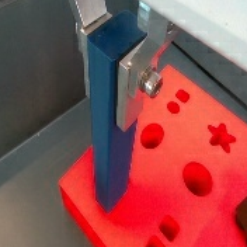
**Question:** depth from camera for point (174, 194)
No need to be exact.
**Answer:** ~26 cm

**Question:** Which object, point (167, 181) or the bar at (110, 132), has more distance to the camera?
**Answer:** point (167, 181)

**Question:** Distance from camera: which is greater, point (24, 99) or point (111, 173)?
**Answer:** point (24, 99)

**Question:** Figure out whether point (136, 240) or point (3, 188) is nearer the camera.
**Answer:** point (136, 240)

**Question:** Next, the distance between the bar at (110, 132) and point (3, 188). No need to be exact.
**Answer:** ~22 cm

